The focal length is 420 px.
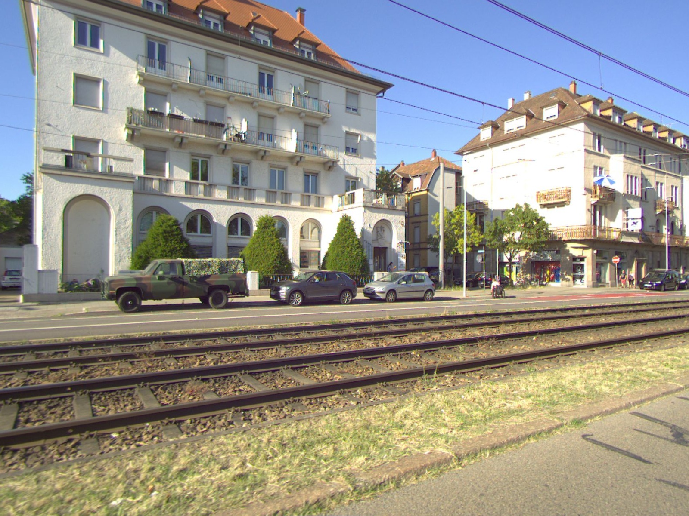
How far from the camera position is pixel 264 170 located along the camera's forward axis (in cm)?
2966

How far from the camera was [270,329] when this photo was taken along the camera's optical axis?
9.60 metres

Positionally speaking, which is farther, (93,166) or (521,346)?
(93,166)

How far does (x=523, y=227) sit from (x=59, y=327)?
36.4 meters

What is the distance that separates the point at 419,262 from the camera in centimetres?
5888

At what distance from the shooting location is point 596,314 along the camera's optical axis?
46.9 ft

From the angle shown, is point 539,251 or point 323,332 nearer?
point 323,332

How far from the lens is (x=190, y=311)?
14.4 meters

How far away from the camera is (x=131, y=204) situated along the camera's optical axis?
24.6 meters

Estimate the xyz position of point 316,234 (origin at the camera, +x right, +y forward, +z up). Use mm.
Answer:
(-2176, 32268, 1747)

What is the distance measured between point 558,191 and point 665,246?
1964 centimetres

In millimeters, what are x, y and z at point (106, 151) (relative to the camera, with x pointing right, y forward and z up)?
(-13855, 24017, 5965)

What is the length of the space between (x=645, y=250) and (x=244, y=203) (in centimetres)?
4580

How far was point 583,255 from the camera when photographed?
1661 inches

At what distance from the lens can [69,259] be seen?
796 inches

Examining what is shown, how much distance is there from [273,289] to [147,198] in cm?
1171

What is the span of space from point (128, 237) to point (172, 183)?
237 inches

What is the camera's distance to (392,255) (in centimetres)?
3107

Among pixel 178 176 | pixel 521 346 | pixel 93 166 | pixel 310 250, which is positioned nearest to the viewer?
pixel 521 346

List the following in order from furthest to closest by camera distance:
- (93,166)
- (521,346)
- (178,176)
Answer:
(178,176)
(93,166)
(521,346)

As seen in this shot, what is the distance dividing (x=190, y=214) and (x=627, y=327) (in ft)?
93.3

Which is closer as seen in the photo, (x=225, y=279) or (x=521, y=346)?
(x=521, y=346)

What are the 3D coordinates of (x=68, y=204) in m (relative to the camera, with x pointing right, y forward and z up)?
(-13.42, 19.95, 2.52)
